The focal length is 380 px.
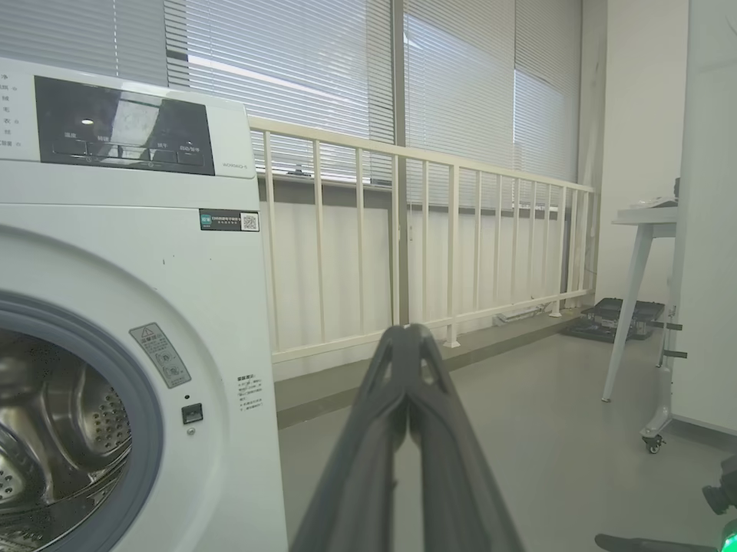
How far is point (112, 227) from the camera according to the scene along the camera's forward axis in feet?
1.299

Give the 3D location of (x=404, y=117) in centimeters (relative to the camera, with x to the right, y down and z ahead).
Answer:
(15.4, -69.3, 164.0)

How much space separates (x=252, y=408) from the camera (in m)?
0.489

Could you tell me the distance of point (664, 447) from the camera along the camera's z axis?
3.411 feet

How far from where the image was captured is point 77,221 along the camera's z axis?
0.383m

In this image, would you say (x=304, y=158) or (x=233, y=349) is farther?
(x=304, y=158)

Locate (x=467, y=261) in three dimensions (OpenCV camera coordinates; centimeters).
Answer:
(47.5, -6.7, 180.5)

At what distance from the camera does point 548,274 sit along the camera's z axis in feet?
7.339

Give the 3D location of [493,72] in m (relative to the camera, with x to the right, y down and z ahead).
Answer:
(0.658, -1.086, 1.927)

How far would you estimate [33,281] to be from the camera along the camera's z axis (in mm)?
371

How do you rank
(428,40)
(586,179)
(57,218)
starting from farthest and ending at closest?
(586,179)
(428,40)
(57,218)

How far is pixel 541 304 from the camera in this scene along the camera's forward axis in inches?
87.56

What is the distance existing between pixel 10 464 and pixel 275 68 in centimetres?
127.8

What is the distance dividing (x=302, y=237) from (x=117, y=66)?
2.379 feet

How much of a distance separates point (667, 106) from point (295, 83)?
2.314m

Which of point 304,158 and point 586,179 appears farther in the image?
point 586,179

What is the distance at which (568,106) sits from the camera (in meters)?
2.355

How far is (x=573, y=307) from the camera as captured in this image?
2.411 m

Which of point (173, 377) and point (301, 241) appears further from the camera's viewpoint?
point (301, 241)

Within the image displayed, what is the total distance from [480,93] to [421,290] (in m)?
1.088

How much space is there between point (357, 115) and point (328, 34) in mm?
308

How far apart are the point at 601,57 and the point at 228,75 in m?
2.461

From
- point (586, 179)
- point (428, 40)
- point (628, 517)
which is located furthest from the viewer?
point (586, 179)
